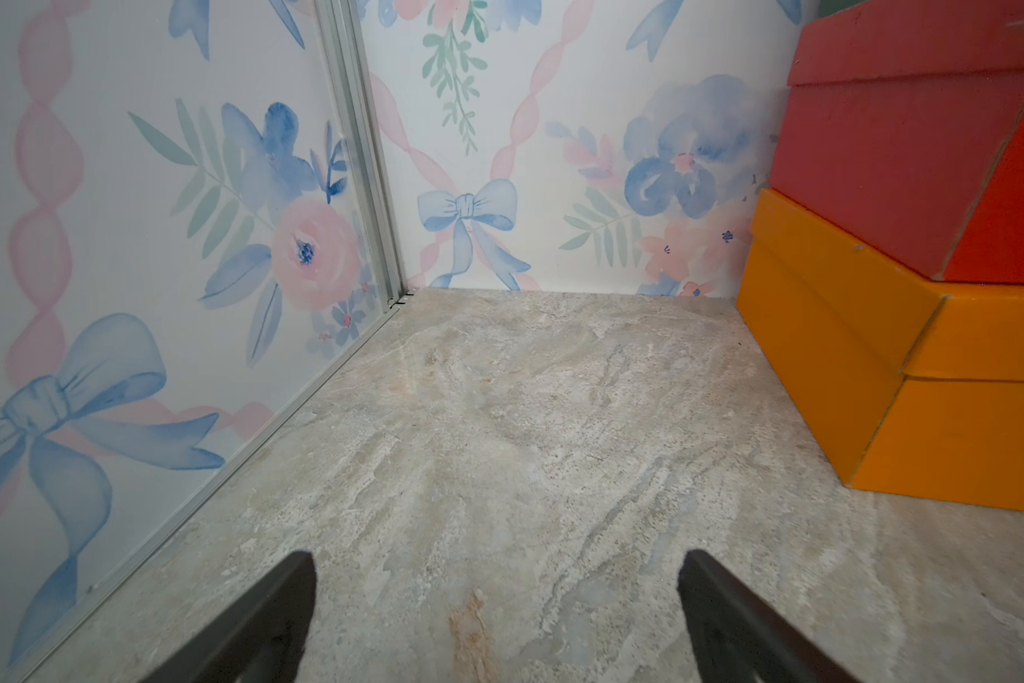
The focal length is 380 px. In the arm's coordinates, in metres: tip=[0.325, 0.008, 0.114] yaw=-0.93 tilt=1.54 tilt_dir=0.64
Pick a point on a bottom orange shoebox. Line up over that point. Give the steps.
Bottom orange shoebox: pixel (912, 363)
Going straight down, the gripper lands: below the picture
Gap right in the picture ≈ 0.197 m
Gap up in the picture ≈ 0.097 m
Picture right, in the arm's axes = (cos(yaw), sin(yaw)) = (cos(-0.93), sin(-0.93)) = (0.598, -0.802)
Picture up, in the arm's axes = (-sin(yaw), cos(yaw)) = (0.802, 0.598)
Move = gap right · picture right + gap up · picture up = 0.197 · (0.598, -0.802) + 0.097 · (0.802, 0.598) = (0.196, -0.100) m
Goal = tip + move = (0.325, 0.008) + (0.196, -0.100) = (0.521, -0.092) m
Distance to move = √(0.196² + (-0.100)²) = 0.220 m
Lined up already (within 0.02 m)? 0.220 ≥ 0.02, so no
